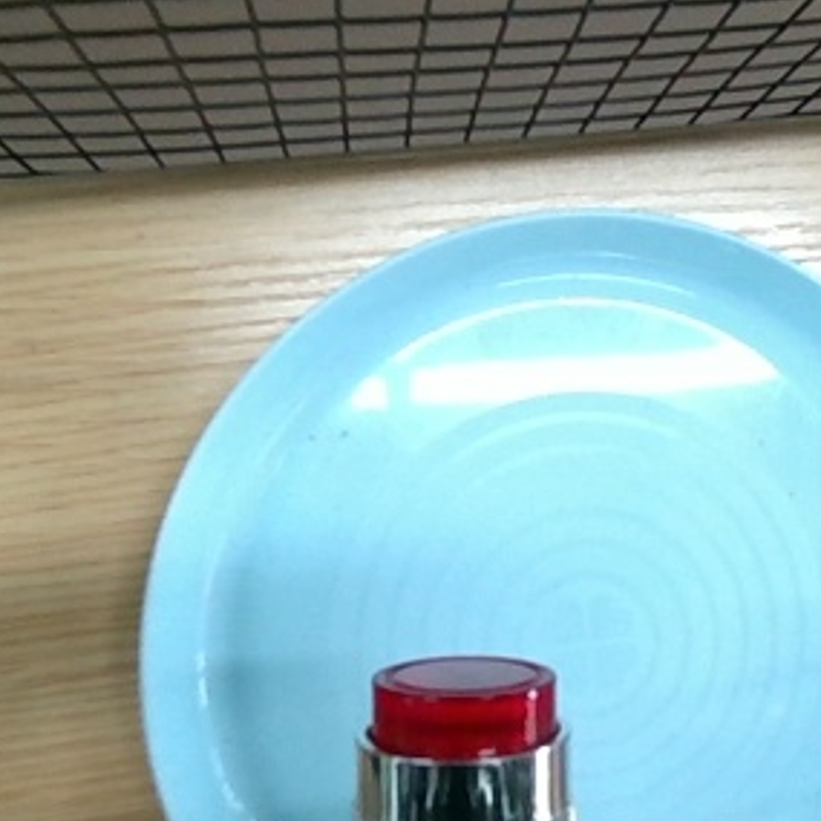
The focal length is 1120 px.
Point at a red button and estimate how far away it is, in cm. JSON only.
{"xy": [442, 707], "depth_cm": 12.0}
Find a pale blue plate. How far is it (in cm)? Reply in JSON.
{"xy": [603, 447], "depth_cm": 25.1}
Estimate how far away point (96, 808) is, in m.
0.244
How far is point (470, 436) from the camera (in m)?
0.245
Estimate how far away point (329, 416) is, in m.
0.237
